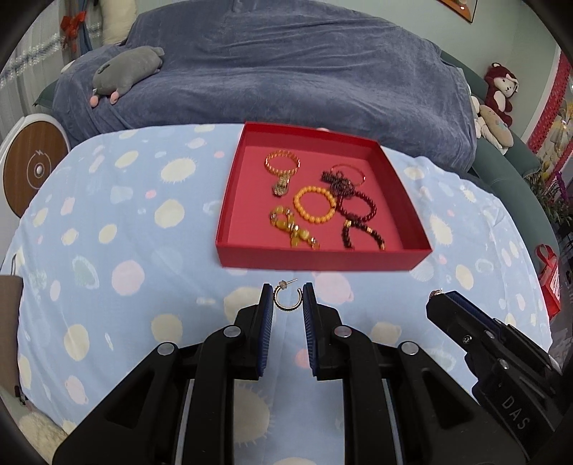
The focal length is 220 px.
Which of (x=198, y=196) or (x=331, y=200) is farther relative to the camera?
(x=331, y=200)

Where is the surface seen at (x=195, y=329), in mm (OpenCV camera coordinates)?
(-89, 95, 186)

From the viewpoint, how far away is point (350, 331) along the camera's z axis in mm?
78

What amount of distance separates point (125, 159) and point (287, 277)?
36.9 cm

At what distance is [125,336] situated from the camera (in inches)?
6.43

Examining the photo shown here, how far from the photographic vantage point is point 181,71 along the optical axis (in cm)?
81.8

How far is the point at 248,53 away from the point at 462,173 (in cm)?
109.2

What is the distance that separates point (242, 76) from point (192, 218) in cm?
82.9

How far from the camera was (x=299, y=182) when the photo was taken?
327 millimetres

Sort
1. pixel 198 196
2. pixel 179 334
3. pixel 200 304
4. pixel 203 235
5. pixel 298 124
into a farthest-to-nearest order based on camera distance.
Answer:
pixel 298 124 > pixel 198 196 > pixel 203 235 > pixel 200 304 > pixel 179 334

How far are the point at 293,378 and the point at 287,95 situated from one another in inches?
33.74

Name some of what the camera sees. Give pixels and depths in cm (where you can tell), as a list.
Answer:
- small gold hoop earring [285, 298]
- pale blue tablecloth [118, 228]: 23.6 cm
- dark red bead bracelet [359, 207]
- blue-grey blanket [287, 67]: 86.1 cm
- shallow red tray [321, 257]: 21.4 cm
- orange bead bracelet [314, 205]

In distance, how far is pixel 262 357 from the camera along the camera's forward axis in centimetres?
7.3

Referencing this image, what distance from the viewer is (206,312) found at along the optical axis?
0.651 feet

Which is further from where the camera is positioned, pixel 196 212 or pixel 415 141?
pixel 415 141

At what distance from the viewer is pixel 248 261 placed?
0.218 metres

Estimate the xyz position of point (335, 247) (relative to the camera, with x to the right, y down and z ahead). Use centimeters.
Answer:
(6.0, 1.9, 26.5)

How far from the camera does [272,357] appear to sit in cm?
18.2
